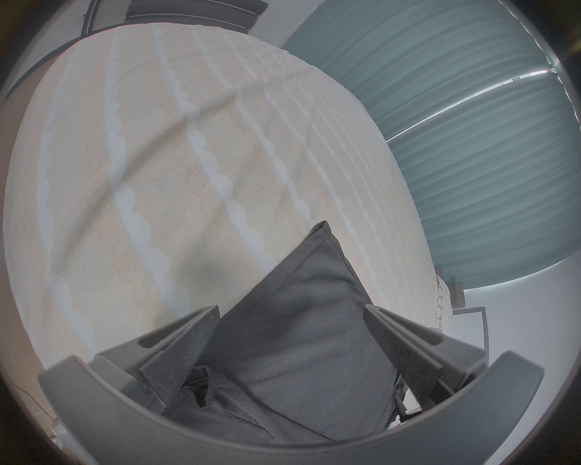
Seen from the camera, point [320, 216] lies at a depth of 8.0 inches.
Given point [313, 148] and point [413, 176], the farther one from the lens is point [413, 176].
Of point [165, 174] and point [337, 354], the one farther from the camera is point [337, 354].
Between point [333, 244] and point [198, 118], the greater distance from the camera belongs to point [333, 244].
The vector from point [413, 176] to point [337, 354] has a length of 60.8 inches.
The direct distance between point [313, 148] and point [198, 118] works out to 6.9 inches.
